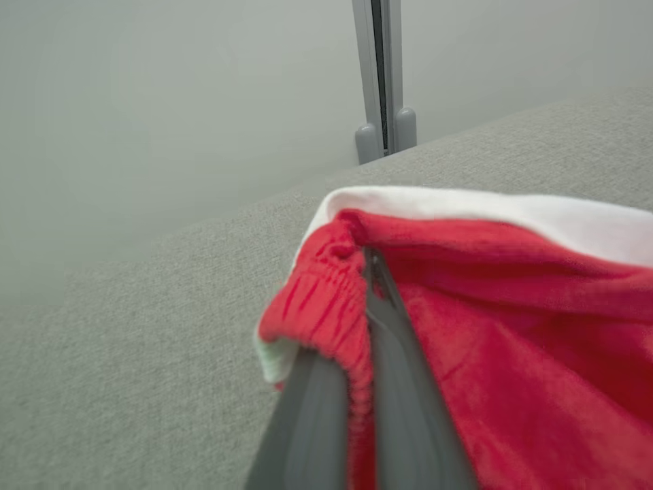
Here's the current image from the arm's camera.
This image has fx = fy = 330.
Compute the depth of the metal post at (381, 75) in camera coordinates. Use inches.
22.5
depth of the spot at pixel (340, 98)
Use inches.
21.5
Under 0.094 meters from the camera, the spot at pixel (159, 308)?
Nope
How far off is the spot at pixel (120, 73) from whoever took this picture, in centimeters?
45.2
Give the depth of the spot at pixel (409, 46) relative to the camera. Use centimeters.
53.9
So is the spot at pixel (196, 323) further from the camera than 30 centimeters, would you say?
Nope
